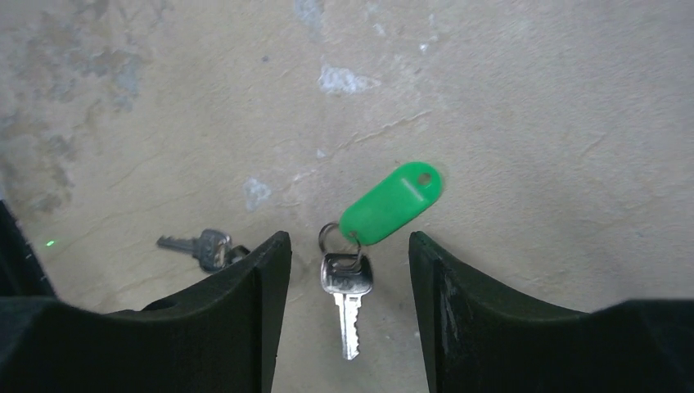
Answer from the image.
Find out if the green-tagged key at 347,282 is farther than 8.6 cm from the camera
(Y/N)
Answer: Y
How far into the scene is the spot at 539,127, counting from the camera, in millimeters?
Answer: 134 mm
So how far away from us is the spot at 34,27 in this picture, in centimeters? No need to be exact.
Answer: 23 cm
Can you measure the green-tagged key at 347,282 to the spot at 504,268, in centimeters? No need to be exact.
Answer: 7 cm
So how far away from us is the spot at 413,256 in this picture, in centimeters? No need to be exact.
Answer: 14 cm
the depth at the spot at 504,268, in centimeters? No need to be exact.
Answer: 14 cm
